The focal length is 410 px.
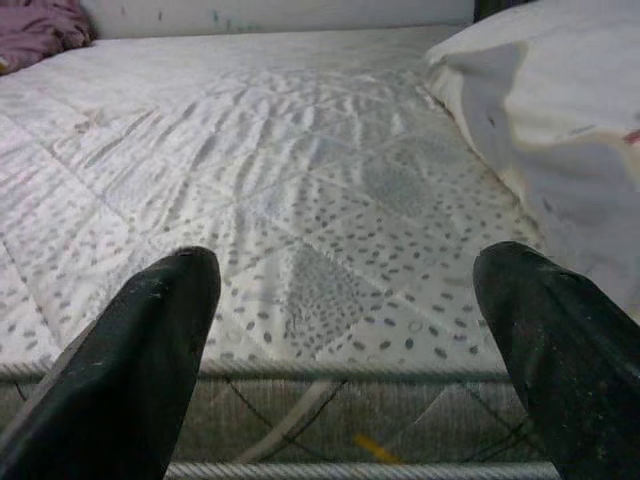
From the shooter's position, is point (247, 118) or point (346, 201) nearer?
point (346, 201)

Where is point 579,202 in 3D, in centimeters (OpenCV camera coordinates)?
(18.6, -2.7, 29.4)

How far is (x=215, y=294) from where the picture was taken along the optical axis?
0.342 feet

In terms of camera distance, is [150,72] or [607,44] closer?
[607,44]

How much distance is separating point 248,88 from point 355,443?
0.701 metres

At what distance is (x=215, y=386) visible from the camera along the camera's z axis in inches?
10.26

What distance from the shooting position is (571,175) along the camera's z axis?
303 mm

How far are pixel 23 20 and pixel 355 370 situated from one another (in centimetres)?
149.7

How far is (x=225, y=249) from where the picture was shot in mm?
363

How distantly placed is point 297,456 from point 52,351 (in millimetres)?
181

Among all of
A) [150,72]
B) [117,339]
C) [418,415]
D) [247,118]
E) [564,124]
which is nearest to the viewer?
[117,339]

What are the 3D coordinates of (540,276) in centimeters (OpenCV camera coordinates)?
(4.1, 0.7, 7.6)

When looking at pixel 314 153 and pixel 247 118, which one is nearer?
pixel 314 153

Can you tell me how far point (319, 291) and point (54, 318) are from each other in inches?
7.81

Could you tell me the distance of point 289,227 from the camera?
38.8 cm

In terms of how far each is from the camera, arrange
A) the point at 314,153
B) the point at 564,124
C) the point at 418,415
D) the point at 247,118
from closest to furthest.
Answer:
the point at 418,415, the point at 564,124, the point at 314,153, the point at 247,118

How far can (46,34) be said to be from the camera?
3.865 ft

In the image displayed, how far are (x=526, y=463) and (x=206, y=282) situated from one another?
266 millimetres

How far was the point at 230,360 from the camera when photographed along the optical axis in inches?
10.47

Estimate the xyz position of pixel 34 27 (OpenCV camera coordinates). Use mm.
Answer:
(-844, -625, 1198)

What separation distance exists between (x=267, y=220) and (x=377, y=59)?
28.64 inches

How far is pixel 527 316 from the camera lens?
7.8cm

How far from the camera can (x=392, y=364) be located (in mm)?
260
